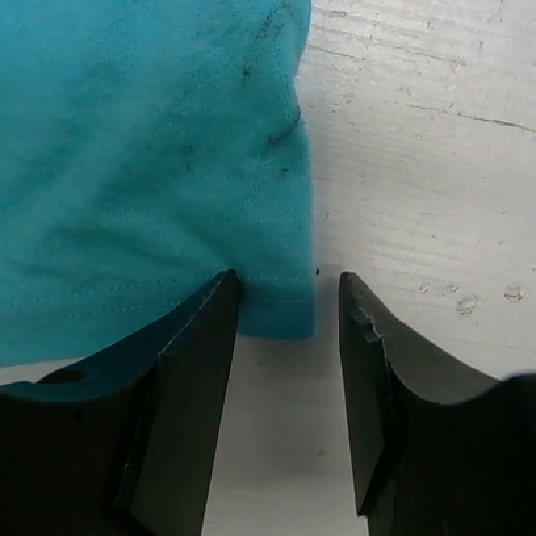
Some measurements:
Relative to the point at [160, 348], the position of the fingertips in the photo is higher.
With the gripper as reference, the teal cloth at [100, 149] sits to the left.
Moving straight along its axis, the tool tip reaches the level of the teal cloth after 1.9 centimetres.
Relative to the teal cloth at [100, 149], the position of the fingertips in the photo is lower.
